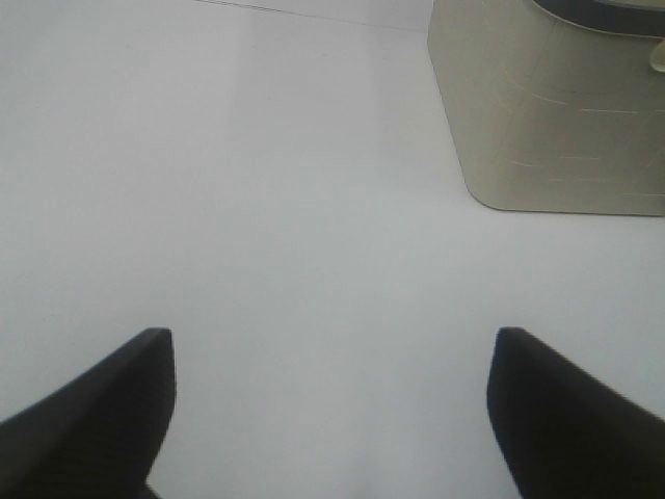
Give the depth of point (466, 139) relative to the camera. Use millimeters. Leave out the unit. Answer: 493
What depth would a depth sensor at the camera report for point (173, 295), in millimeters? Leave out the unit. Answer: 396
what depth is point (405, 423) at
Use millimeters. Leave out the unit. Answer: 345
depth from camera for point (302, 72)
Use millimeters. Leave out the unit. Answer: 600
